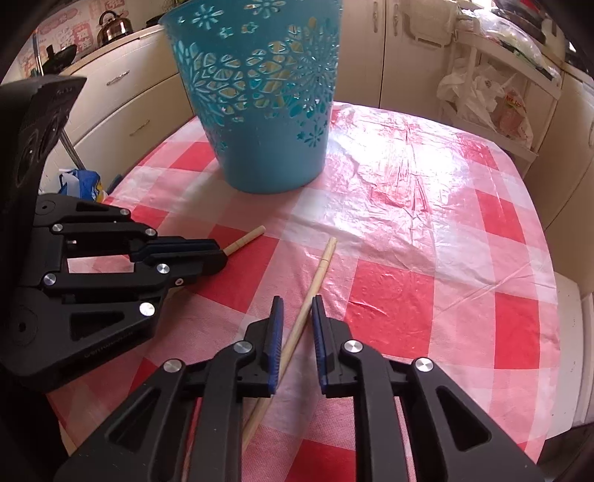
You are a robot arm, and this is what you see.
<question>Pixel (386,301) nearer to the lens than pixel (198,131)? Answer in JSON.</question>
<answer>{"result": true}</answer>
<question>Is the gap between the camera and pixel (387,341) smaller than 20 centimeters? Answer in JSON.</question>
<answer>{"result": true}</answer>
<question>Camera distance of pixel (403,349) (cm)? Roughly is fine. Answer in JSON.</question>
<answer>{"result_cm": 11}</answer>
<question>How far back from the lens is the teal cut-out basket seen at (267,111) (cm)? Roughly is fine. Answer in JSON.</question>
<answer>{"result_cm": 12}</answer>
